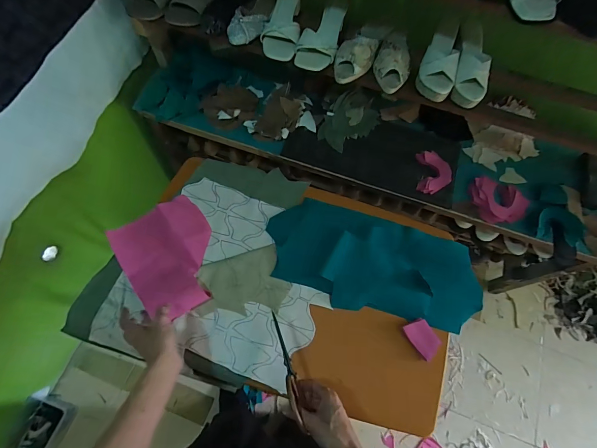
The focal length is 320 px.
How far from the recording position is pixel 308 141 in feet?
3.335

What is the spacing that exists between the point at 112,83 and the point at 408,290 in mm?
1048

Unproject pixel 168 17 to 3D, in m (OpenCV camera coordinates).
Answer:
(-0.332, -0.527, 0.814)

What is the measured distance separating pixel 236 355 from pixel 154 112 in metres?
0.814

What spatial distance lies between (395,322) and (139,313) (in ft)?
1.817

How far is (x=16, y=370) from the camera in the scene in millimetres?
1039

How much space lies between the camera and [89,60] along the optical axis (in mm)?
881

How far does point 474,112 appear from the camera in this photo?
3.803 ft

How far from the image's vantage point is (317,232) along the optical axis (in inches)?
30.87

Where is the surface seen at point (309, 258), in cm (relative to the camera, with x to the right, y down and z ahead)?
(2.7, 8.2, 75.3)

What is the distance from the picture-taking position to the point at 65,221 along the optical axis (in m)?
1.015

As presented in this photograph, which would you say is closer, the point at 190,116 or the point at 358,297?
the point at 358,297

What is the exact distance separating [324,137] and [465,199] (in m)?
0.475

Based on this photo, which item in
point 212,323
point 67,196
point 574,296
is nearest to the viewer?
point 212,323

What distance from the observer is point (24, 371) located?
107.5cm

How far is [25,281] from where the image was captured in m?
0.957

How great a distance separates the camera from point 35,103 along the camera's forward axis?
753 millimetres

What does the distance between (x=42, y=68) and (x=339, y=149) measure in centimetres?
78.2

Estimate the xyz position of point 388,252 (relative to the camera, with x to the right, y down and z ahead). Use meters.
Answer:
(0.219, 0.068, 0.772)

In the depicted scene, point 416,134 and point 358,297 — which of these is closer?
point 358,297

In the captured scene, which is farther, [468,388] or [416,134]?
[468,388]

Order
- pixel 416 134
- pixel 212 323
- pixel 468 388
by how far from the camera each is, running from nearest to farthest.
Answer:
pixel 212 323 → pixel 416 134 → pixel 468 388

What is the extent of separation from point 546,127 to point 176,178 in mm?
1177
